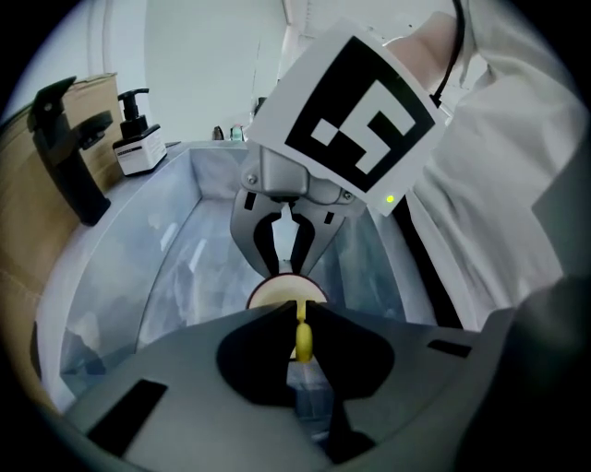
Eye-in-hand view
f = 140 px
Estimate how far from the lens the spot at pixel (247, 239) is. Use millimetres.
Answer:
approximately 128 millimetres
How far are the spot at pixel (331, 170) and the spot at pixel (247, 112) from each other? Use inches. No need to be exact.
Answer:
approximately 78 inches
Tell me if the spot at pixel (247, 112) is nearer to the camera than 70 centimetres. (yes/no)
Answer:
no
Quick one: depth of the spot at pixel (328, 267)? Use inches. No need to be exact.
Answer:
approximately 10 inches
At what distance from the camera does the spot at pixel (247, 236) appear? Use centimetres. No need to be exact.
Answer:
approximately 13 centimetres
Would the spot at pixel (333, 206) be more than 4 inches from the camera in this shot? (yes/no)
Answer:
yes
